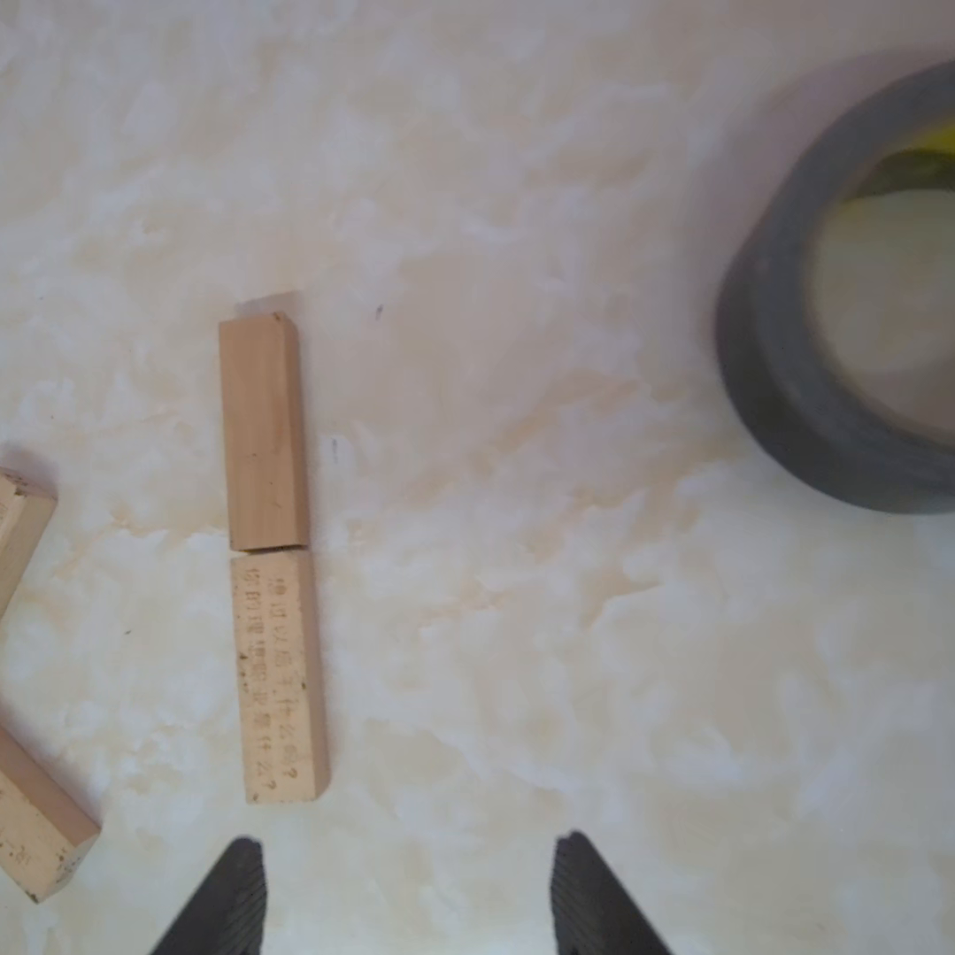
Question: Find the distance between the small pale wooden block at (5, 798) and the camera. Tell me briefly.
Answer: Approximately 21.2 centimetres.

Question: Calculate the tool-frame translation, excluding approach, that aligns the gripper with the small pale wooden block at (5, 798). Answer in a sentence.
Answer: Shift 14.1 centimetres left and 8.6 centimetres down.

